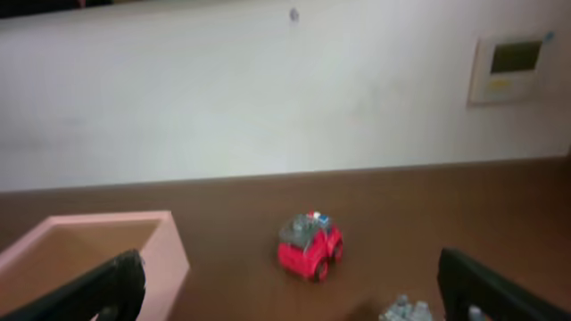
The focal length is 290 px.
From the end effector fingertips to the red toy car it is 281 mm.
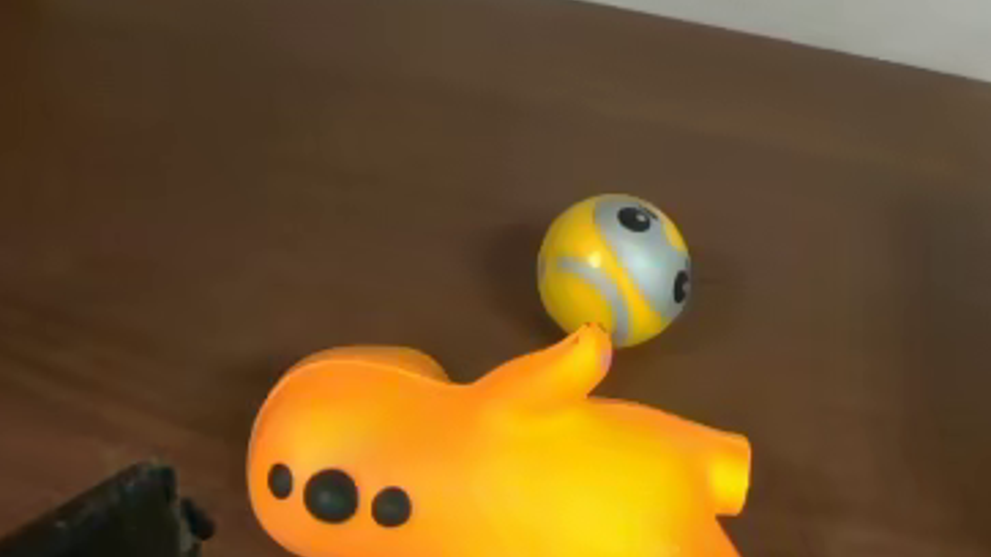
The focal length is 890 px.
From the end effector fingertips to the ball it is 212 mm.
